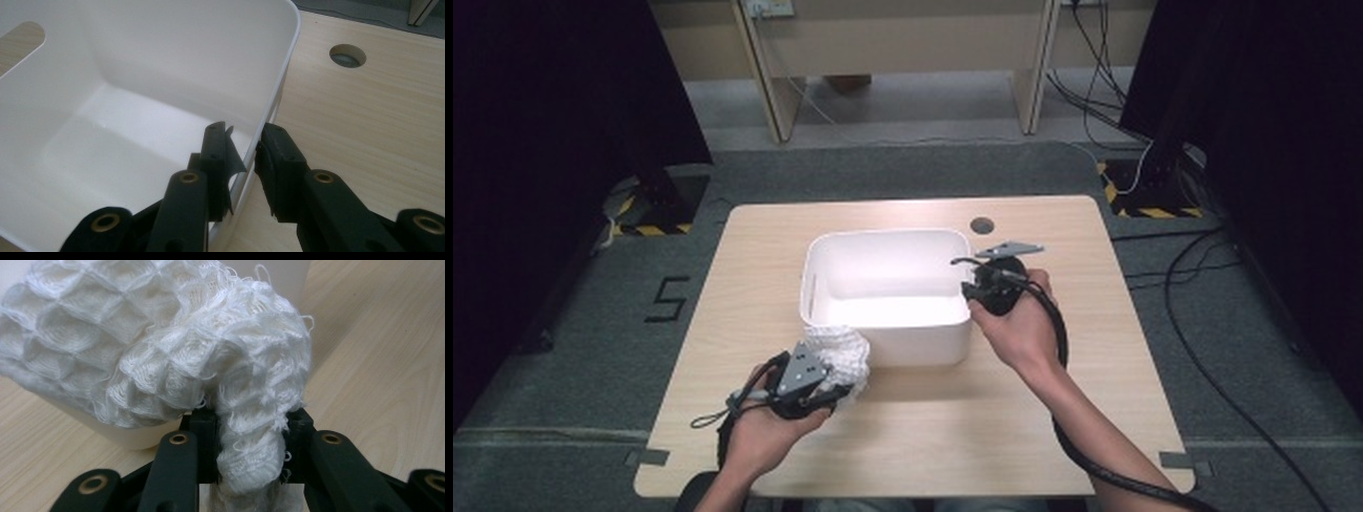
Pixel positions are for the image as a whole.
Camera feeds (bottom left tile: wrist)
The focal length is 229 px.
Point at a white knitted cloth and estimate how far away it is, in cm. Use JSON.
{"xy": [173, 349], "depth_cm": 7.3}
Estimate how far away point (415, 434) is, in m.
0.182
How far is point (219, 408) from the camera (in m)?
0.080
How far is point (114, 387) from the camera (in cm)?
8.0
